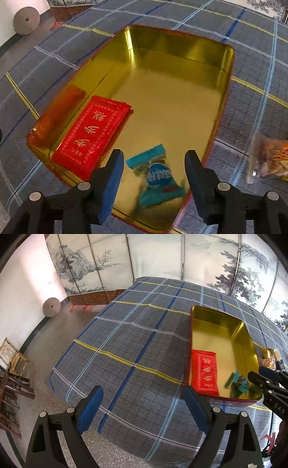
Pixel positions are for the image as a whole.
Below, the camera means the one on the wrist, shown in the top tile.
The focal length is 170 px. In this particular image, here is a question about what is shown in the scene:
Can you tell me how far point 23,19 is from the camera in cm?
181.1

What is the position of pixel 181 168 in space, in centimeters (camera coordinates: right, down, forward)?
(3.9, 5.5, 17.3)

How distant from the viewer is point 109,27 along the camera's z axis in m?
0.35

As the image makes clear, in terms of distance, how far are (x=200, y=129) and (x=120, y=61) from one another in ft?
0.55

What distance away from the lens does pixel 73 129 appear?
0.649ft

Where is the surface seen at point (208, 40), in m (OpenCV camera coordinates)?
(0.089, -0.106, 0.207)

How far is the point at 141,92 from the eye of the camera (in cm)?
23.5

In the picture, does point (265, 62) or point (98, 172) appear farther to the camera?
point (265, 62)

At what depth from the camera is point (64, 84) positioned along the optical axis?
267 mm

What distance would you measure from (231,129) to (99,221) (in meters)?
0.18

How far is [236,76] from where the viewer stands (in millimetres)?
230

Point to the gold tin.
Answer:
(220, 94)

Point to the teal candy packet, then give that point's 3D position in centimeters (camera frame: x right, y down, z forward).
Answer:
[156, 175], at (1.1, 5.1, 14.5)

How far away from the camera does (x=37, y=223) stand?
0.166 ft

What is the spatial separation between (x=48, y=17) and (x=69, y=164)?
3.12m

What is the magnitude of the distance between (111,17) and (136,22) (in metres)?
0.09

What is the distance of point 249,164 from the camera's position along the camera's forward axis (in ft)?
0.53

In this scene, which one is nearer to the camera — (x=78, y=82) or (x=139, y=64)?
(x=78, y=82)
